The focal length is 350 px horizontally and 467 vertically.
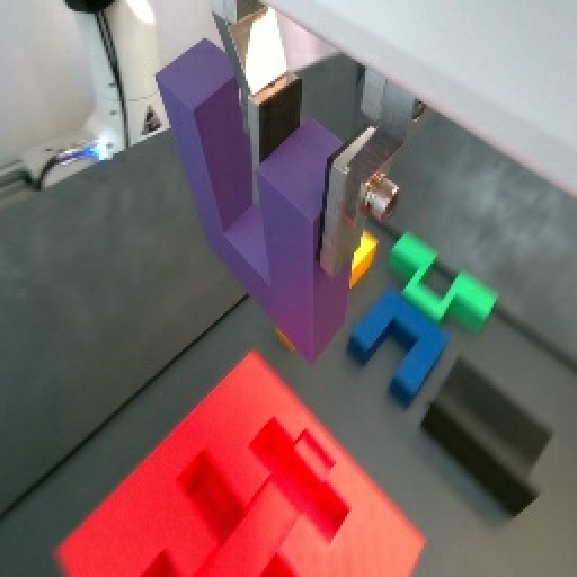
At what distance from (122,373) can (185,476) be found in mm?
138

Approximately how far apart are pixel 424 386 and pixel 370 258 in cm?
17.6

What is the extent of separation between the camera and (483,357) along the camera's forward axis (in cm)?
51.0

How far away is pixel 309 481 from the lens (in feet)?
1.213

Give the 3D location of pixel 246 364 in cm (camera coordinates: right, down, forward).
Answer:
(-4.0, 6.3, 41.0)

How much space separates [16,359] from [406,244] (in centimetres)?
54.5

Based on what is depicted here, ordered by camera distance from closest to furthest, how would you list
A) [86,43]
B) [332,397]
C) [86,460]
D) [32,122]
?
[86,460]
[332,397]
[86,43]
[32,122]

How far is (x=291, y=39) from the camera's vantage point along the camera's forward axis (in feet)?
3.151

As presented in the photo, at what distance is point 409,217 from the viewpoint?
2.088 feet

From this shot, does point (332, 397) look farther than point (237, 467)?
Yes

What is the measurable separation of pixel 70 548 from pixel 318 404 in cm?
27.9

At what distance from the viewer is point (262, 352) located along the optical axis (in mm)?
487

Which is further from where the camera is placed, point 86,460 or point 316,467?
point 86,460

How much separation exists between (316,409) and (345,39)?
1.318ft

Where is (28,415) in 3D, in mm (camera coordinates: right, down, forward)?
(-267, 99, 367)

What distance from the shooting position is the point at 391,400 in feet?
1.511

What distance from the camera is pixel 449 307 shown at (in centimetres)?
54.7

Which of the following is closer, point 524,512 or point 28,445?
point 28,445

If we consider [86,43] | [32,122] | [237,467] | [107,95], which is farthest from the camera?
[32,122]

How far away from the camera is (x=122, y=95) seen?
54.6 cm

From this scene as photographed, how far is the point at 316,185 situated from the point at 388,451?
0.357 meters

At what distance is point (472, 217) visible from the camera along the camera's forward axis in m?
0.588

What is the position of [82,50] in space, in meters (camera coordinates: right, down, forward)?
(-0.435, -0.394, 0.762)
